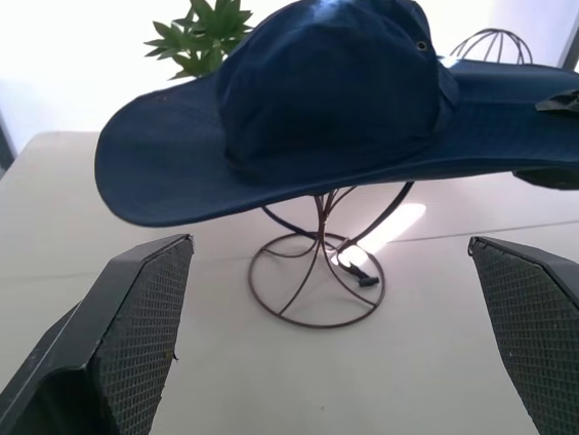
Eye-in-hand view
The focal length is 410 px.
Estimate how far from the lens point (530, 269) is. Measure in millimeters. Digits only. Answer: 77
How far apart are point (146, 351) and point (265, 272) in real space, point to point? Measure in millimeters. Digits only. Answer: 378
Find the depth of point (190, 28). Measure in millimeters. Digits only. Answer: 630
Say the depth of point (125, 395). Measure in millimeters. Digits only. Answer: 65
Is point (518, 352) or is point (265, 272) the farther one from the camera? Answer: point (265, 272)
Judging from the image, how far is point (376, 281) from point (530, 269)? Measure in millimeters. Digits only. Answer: 367
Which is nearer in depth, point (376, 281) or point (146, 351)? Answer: point (146, 351)
